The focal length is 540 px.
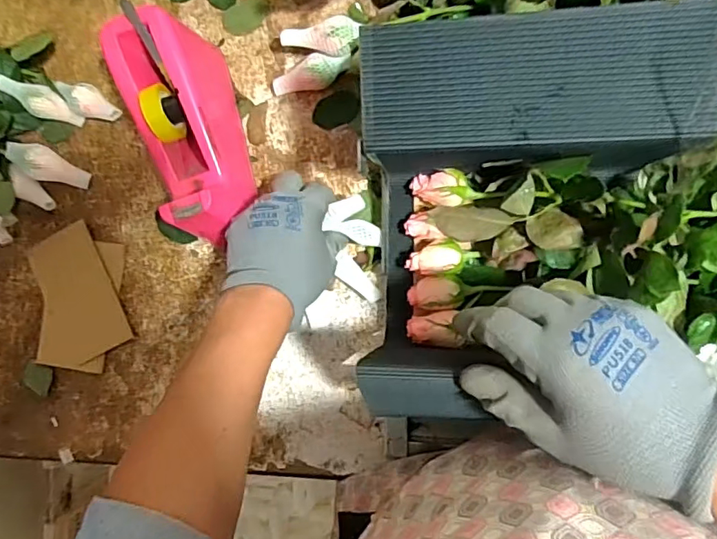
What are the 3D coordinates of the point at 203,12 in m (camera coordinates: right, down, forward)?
(-0.159, -0.264, 0.546)

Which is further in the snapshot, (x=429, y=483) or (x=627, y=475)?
(x=429, y=483)

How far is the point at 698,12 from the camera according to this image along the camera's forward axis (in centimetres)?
29.5

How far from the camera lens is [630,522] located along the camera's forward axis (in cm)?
25.0

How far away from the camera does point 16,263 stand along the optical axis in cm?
57.3

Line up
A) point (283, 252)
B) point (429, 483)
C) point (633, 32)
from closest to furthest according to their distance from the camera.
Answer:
point (633, 32)
point (429, 483)
point (283, 252)

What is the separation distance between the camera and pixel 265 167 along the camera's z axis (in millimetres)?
536

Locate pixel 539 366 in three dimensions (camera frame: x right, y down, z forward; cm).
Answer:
(9.4, 5.0, 28.2)

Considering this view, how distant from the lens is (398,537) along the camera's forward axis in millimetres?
318

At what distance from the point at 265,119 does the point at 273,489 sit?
85.1cm

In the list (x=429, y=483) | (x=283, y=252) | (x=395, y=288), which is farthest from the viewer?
(x=395, y=288)

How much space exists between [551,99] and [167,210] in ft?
1.001

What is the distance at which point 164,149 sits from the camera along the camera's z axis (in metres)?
0.471

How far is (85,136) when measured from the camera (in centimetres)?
56.6

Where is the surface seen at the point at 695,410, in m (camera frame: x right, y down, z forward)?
(0.162, 0.068, 0.262)

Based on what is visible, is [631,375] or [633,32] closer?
[631,375]

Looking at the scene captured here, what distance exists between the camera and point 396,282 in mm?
495

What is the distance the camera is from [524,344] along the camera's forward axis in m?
0.289

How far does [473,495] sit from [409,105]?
0.771ft

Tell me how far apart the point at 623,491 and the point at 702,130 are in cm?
20.6

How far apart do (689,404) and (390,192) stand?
11.62 inches

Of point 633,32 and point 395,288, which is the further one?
point 395,288

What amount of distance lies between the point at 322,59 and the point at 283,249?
0.198 m
